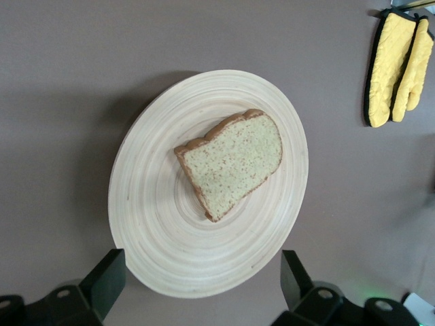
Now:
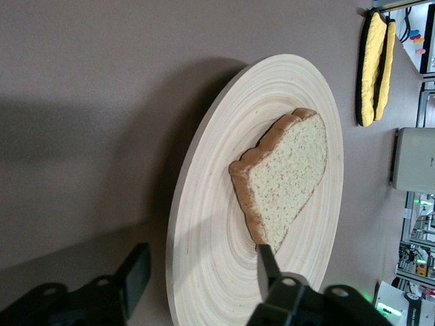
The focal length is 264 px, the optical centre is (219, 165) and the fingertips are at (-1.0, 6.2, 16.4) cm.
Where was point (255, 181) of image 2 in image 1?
[192, 161]
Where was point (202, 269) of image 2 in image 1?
[145, 215]
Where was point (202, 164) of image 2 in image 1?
[139, 144]
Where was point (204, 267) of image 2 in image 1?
[148, 215]
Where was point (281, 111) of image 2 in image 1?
[231, 111]
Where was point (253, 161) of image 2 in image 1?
[190, 147]
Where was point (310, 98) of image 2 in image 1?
[263, 102]
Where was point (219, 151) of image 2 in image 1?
[161, 137]
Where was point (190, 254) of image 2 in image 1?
[131, 201]
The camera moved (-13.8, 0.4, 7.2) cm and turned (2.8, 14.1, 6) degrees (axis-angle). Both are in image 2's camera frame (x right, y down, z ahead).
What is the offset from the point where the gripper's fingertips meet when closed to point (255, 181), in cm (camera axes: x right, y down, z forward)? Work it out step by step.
Match in image 1: (192, 161)
Lens distortion: small
Corrected for the turn = (192, 161) rotated by (-2.8, -14.1, -6) degrees = (124, 181)
Parallax in x = 124 - 255 = -131 px
Pixels from centre = 124 - 219 = -95 px
Depth = (focal length × move right - pixels from centre × move ahead) / parallax = (264 × (-13.8) - (-95) × 7.2) / (-131) = (-3643.2 - (-684)) / (-131) = -2959.2 / (-131) = 22.6 cm
Right of the camera = (x - centre x) × depth / focal length = (255 - 219) × 22.6 / 264 = 3.1 cm
Down from the camera = (y - centre y) × depth / focal length = (181 - 165) × 22.6 / 264 = 1.4 cm
From the fingertips = (right, down, depth) - fingertips = (3.1, 1.4, 22.6) - (-1.0, 6.2, 16.4) = (4.1, -4.8, 6.2) cm
Between the fingers? no
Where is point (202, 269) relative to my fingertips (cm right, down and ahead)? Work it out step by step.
Match in image 1: (145, 215)
Lens distortion: small
Corrected for the turn = (145, 215) rotated by (-2.8, -14.1, -6) degrees = (74, 247)
Parallax in x = 74 - 202 = -128 px
Pixels from centre = 74 - 219 = -145 px
Depth = (focal length × move right - pixels from centre × move ahead) / parallax = (264 × (-13.8) - (-145) × 7.2) / (-128) = (-3643.2 - (-1044)) / (-128) = -2599.2 / (-128) = 20.3 cm
Right of the camera = (x - centre x) × depth / focal length = (202 - 219) × 20.3 / 264 = -1.3 cm
Down from the camera = (y - centre y) × depth / focal length = (269 - 165) × 20.3 / 264 = 8.0 cm
From the fingertips = (right, down, depth) - fingertips = (-1.3, 8.0, 20.3) - (-1.0, 6.2, 16.4) = (-0.3, 1.8, 3.9) cm
Between the fingers? no
